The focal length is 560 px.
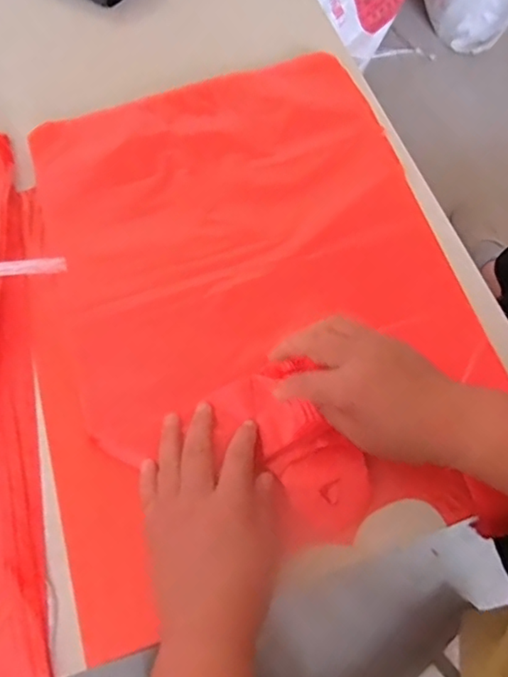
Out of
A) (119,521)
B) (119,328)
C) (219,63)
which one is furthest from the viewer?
(219,63)

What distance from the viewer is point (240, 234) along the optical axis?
1.815 feet

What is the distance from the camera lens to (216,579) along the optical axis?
0.39 m

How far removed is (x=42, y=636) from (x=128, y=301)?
0.882 ft

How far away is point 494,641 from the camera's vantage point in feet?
1.36

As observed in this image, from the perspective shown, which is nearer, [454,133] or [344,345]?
[344,345]

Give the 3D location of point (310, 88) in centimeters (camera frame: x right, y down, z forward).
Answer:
(6.2, -27.1, 58.0)

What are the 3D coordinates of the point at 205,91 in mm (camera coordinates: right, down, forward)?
(-53, -274, 597)

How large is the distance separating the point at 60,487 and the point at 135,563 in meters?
0.09

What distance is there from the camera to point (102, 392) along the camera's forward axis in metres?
0.49

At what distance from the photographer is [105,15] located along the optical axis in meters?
0.73

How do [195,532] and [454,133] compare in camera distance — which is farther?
[454,133]

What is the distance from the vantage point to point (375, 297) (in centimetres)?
52.7

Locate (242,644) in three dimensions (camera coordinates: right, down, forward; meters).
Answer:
(-0.007, 0.187, 0.371)

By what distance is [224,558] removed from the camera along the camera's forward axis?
15.39 inches

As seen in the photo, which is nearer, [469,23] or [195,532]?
[195,532]

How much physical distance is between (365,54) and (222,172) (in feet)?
2.24

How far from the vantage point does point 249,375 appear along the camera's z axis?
501mm

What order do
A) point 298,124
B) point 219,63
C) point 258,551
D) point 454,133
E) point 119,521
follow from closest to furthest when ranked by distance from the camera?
1. point 258,551
2. point 119,521
3. point 298,124
4. point 219,63
5. point 454,133

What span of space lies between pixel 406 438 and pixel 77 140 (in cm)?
43.7

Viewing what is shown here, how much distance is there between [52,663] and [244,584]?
0.517ft

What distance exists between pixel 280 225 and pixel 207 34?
36.3 centimetres

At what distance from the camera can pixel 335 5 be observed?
97.6cm
